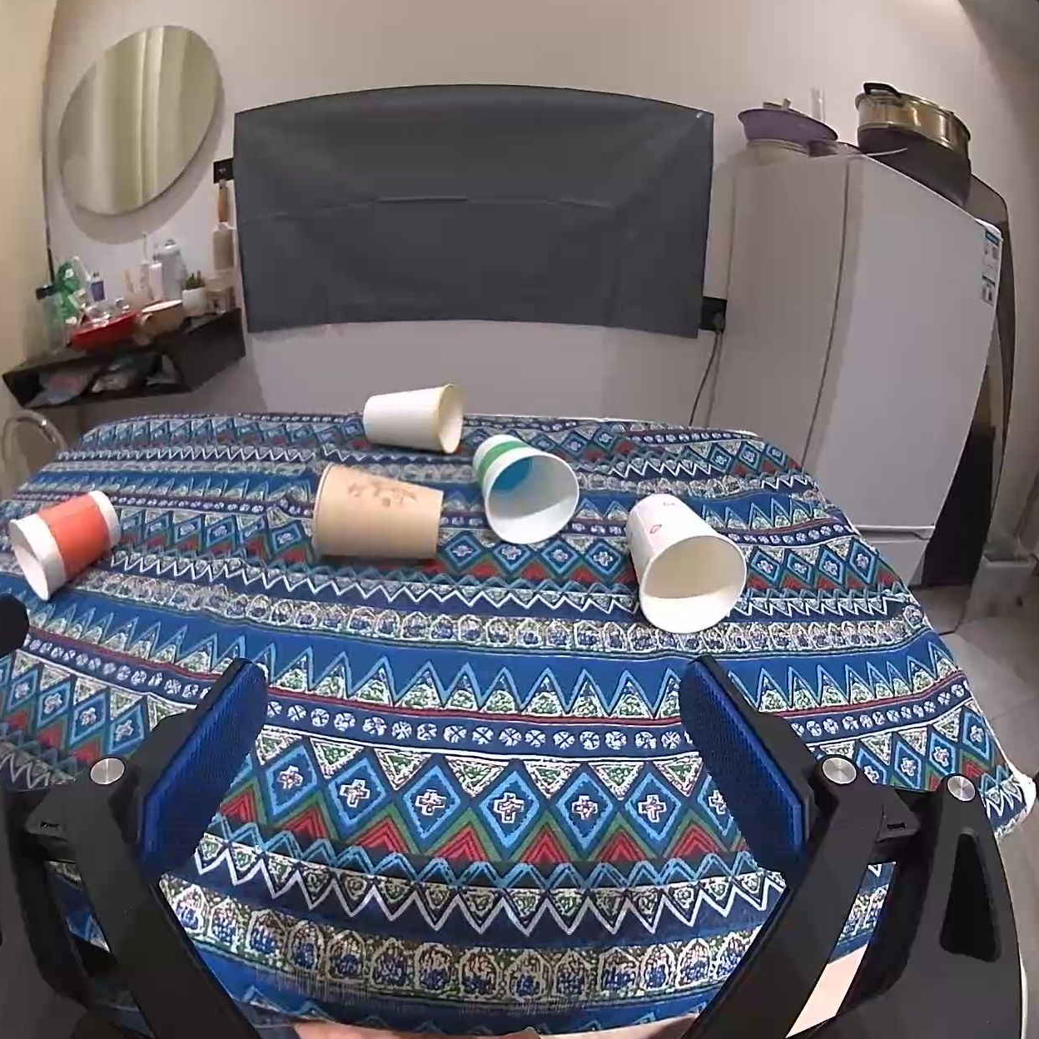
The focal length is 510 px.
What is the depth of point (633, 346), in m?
1.19
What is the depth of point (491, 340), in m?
1.20
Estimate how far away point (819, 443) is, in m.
0.77
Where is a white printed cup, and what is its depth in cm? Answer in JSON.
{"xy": [530, 489], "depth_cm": 45.1}
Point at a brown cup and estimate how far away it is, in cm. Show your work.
Position in the image: (368, 515)
Opposite edges: (314, 508), (438, 522)
Size in pixels = √((438 − 314)² + (522 − 508)²) = 125 px
Real size ≈ 8.8 cm
Distance from the camera = focal length × real size / size in pixels = 510 × 8.8 / 125 = 35.9 cm
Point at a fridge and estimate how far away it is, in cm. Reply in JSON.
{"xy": [863, 282], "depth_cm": 59.6}
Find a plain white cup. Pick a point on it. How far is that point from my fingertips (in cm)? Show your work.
Where the fingertips would meet: pixel (470, 660), depth ≈ 12.9 cm
Plain white cup: pixel (415, 417), depth ≈ 51.2 cm
Ahead = object depth − fingertip depth = 51.2 − 12.9 = 38.3 cm
Right of the fingertips ≈ -5.3 cm
Down from the fingertips ≈ -14.0 cm
Straight-line distance = √(ahead² + right² + down²) = √(38.3² + (-5.3)² + (-14.0)²) = 41.1 cm
